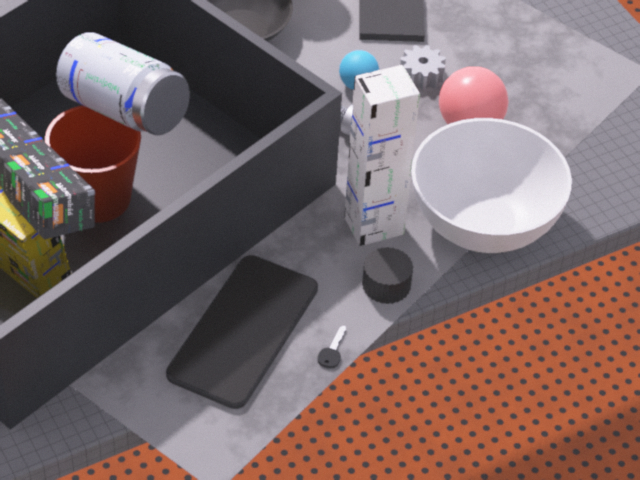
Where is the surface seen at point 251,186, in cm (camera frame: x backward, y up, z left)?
(-159.6, 4.7, 6.0)

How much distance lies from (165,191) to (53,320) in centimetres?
26.1

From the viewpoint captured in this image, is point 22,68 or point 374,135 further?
point 22,68

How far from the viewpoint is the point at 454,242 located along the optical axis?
1634 millimetres

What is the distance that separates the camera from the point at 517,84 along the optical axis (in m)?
1.816

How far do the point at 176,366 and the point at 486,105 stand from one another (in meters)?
0.401

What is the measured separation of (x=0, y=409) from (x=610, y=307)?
132.6 cm

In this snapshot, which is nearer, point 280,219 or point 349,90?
point 280,219

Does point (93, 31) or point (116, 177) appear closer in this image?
point (116, 177)

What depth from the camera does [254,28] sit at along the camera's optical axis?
1.850 meters

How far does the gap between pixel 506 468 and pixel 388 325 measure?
89.2 centimetres

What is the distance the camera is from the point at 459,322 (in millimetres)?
2609

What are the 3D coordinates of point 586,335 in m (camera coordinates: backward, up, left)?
(-2.602, -0.137, -0.382)

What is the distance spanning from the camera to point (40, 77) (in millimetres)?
1771

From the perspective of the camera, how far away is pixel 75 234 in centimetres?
165.7

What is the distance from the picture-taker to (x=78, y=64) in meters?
1.610

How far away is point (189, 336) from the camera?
157.8cm

